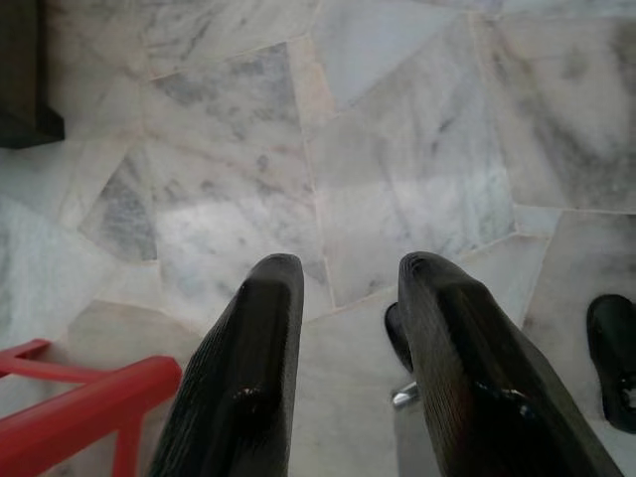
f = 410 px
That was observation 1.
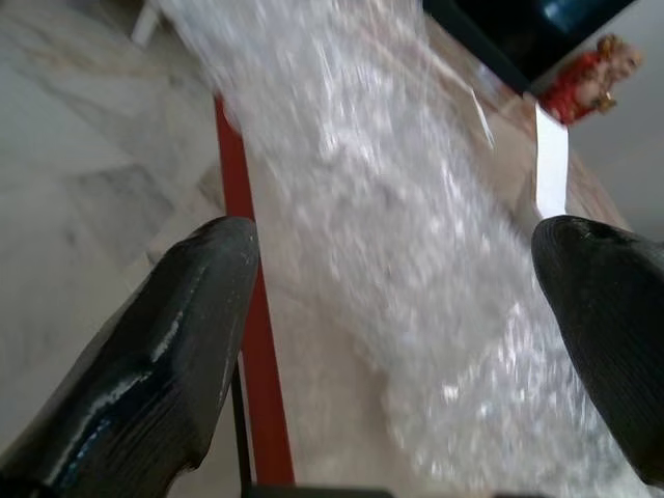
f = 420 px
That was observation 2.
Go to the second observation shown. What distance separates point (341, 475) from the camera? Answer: In camera coordinates, point (341, 475) has a depth of 0.117 metres.
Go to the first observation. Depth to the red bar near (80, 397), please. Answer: The red bar near (80, 397) appears at a camera distance of 0.553 metres.
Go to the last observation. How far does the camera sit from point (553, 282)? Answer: Point (553, 282) has a depth from the camera of 0.092 metres.
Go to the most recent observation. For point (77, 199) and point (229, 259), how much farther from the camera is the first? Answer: From the viewpoint, point (77, 199) is farther than point (229, 259) by approximately 0.817 metres.
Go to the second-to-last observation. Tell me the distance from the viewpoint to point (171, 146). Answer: The z-distance from the camera to point (171, 146) is 0.771 metres.
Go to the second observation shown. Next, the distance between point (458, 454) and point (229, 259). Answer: Measured in 3D, the distance from point (458, 454) to point (229, 259) is 0.091 metres.
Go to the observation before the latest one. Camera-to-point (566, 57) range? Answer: Point (566, 57) appears at a camera distance of 0.652 metres.
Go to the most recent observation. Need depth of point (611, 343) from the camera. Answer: The photo places point (611, 343) at a depth of 0.075 metres.
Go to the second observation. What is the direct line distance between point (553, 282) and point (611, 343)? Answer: The vector from point (553, 282) to point (611, 343) has a length of 0.020 metres.
